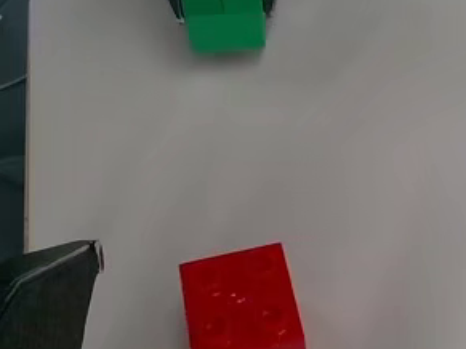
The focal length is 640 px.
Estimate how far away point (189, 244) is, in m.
0.226
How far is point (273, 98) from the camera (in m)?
0.262
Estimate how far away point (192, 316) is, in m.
0.174
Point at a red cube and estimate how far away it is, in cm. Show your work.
Pixel: (245, 320)
Endpoints: (188, 335), (299, 310)
Size in the image = √((299 − 188)² + (335 − 310)²) = 114 px
Real size ≈ 3.1 cm
Depth = focal length × real size ÷ size in the image = 640 × 3.1 ÷ 114 = 17.4 cm
